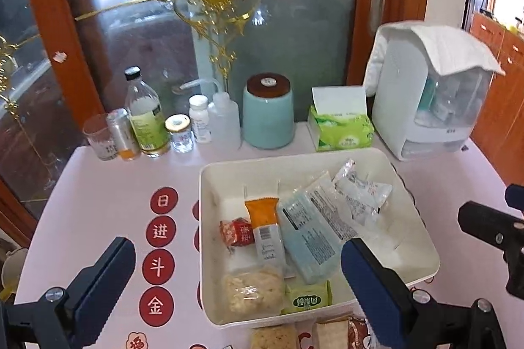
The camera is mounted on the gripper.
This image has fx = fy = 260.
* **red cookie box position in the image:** Red cookie box not visible
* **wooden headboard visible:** No
